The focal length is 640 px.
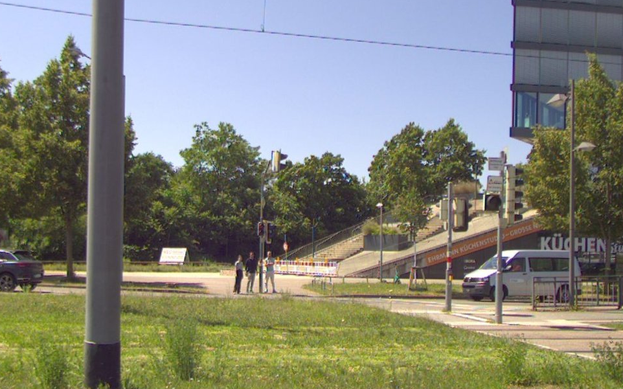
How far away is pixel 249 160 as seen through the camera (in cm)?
7214

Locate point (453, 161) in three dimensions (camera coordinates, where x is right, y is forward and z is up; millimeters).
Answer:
(16319, 77078, 3595)

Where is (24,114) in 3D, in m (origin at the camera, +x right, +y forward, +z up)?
(-17.07, 36.88, 4.63)

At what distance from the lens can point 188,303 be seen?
48.5ft

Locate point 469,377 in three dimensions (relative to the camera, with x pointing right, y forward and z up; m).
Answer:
(1.92, 7.88, -2.15)

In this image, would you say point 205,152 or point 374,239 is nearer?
point 374,239

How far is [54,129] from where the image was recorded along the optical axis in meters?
32.7

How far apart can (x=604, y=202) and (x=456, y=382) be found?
27.6 m

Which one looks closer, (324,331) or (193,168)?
(324,331)

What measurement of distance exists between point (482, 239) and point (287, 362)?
40364mm

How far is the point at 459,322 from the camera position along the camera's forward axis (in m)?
14.4

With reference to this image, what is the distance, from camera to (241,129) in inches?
2862

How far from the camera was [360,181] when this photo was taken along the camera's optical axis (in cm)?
7800

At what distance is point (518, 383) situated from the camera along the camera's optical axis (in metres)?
7.40

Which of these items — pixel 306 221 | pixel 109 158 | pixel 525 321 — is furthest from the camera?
pixel 306 221

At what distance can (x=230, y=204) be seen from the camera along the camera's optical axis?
228 feet

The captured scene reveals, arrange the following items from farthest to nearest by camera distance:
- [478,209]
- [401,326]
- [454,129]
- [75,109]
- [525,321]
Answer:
[454,129] → [75,109] → [478,209] → [525,321] → [401,326]

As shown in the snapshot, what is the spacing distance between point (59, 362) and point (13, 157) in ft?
91.3

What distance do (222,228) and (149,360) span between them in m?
62.6

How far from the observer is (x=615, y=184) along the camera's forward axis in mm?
34365

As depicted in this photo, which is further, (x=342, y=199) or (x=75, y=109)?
(x=342, y=199)

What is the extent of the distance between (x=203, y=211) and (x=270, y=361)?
61.3 m

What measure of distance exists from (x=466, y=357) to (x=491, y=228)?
39.5m
